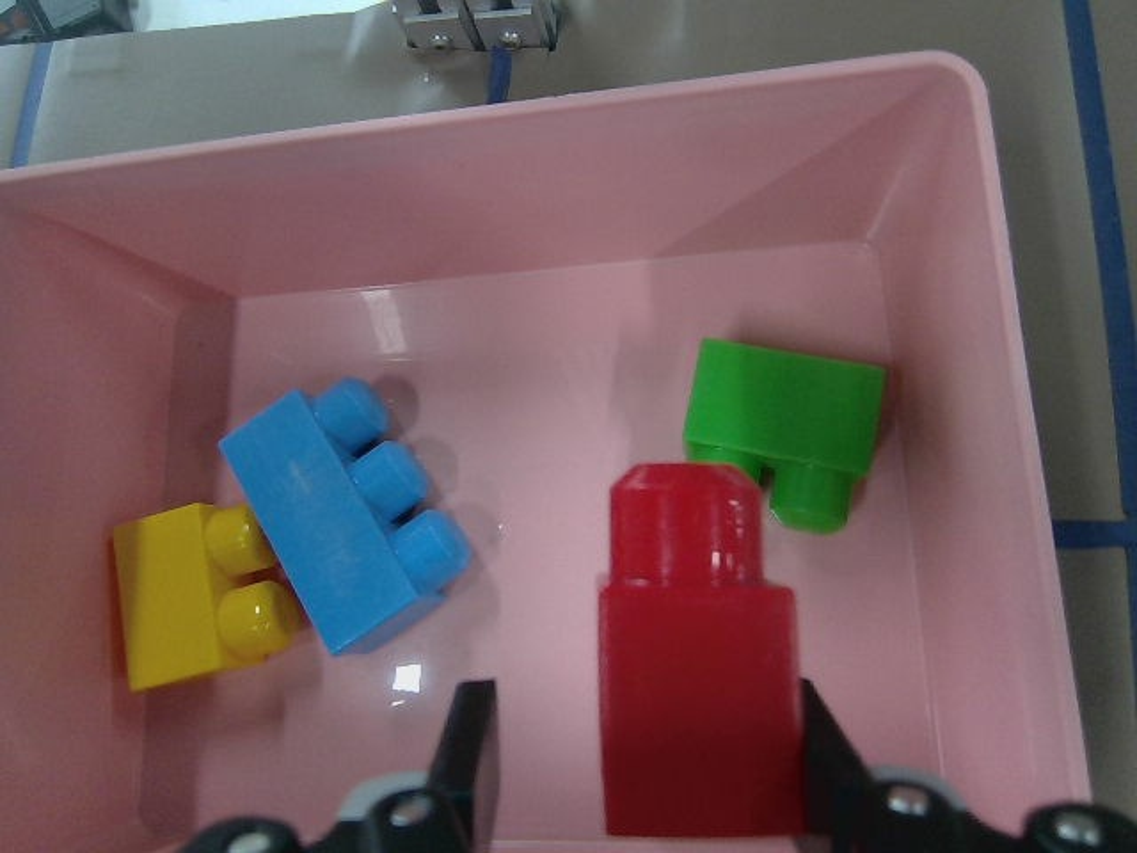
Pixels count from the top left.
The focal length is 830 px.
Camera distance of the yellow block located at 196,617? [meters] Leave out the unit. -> 0.307
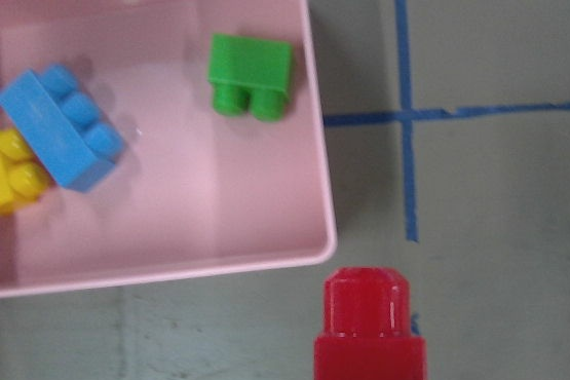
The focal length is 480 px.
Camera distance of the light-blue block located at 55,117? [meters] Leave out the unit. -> 0.381
